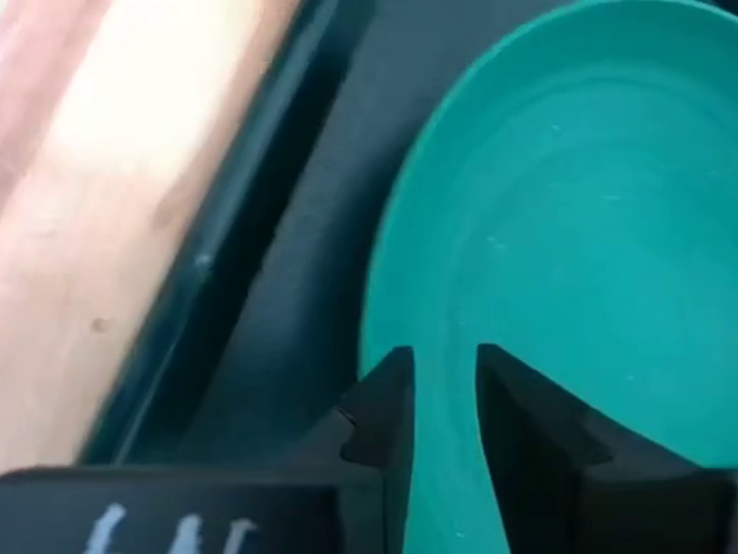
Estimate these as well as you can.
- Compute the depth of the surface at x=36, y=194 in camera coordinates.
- 13.6 centimeters
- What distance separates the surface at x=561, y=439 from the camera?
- 6.3 centimeters
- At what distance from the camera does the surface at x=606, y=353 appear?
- 17.9 centimeters
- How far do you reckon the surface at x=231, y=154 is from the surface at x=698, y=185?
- 18.3 centimeters
